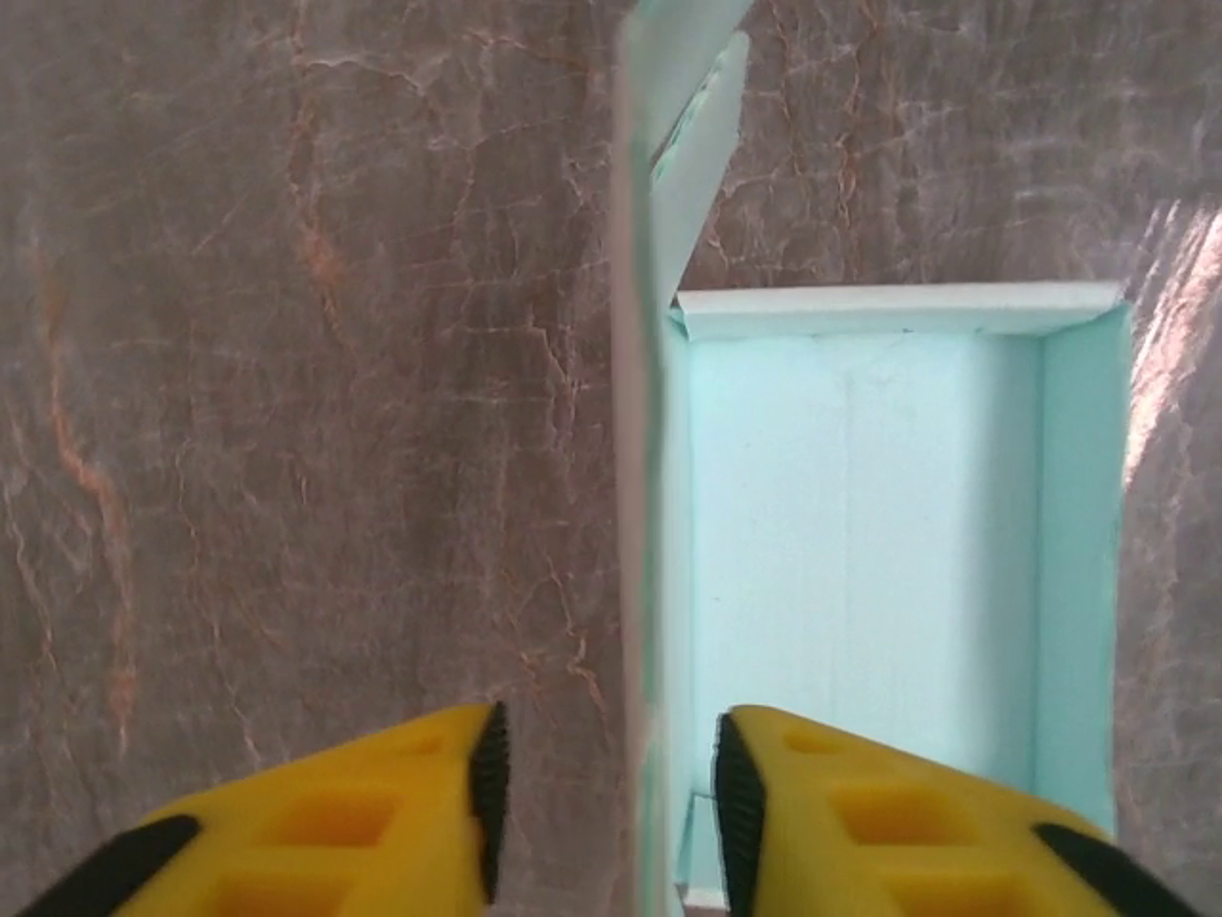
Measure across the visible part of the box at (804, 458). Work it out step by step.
Real size ≈ 14.1 cm
Opposite edges: (617, 458), (1121, 458)
Size in the image = 1121 - 617 = 504 px
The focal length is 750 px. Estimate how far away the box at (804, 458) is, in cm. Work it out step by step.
Depth = focal length × real size / size in the image = 750 × 14.1 / 504 = 21.0 cm
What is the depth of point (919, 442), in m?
0.214
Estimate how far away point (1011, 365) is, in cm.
20.9
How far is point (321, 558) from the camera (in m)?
0.246
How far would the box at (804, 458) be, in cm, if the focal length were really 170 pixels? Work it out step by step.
Depth = focal length × real size / size in the image = 170 × 14.1 / 504 = 4.8 cm
